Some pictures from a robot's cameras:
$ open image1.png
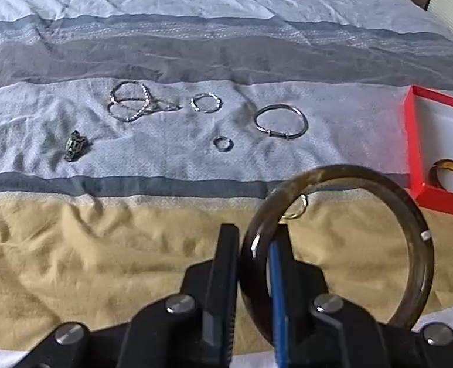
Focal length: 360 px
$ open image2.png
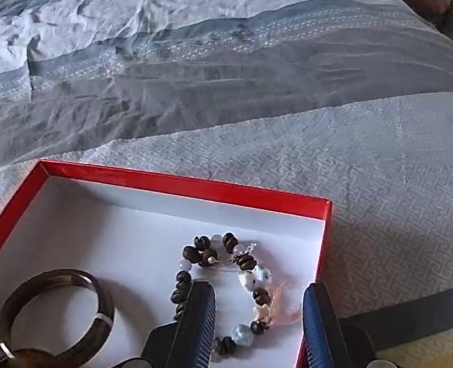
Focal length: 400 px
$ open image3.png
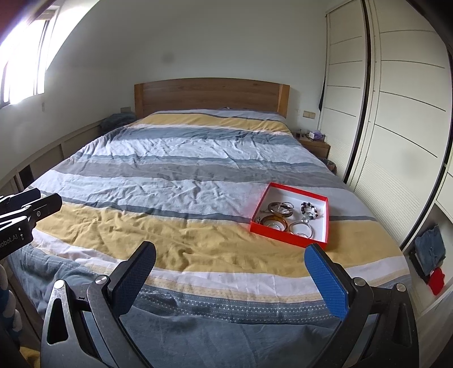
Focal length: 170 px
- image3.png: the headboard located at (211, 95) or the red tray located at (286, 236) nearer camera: the red tray
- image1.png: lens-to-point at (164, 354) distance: 7 cm
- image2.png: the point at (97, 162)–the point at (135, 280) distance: 12 cm
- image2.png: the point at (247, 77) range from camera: 38 cm
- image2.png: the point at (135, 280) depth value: 23 cm
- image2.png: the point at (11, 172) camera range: 33 cm
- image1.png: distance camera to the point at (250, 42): 60 cm
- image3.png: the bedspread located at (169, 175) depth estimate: 66 cm
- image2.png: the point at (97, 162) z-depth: 31 cm
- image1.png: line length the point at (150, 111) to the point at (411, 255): 39 cm
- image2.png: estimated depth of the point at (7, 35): 66 cm
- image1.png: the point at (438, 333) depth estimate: 7 cm
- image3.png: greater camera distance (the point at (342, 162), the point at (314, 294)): the point at (342, 162)
